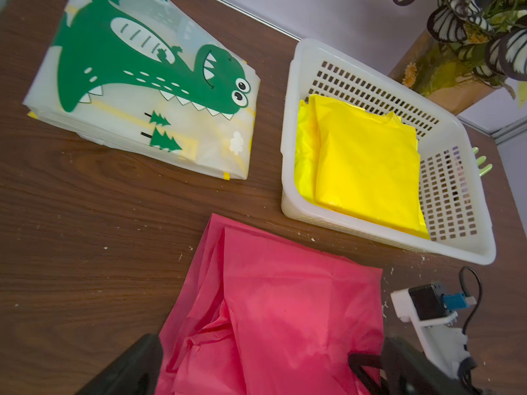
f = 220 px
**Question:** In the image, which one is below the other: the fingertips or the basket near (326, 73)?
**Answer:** the fingertips

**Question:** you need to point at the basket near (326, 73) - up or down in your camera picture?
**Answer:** up

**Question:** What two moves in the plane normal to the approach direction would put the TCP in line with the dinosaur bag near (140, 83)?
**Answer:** 158 millimetres to the left / 99 millimetres up

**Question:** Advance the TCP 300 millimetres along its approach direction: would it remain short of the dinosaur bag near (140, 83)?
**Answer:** no

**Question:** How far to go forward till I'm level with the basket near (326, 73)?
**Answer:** 353 millimetres

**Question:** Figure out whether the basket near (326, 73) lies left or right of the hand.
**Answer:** right

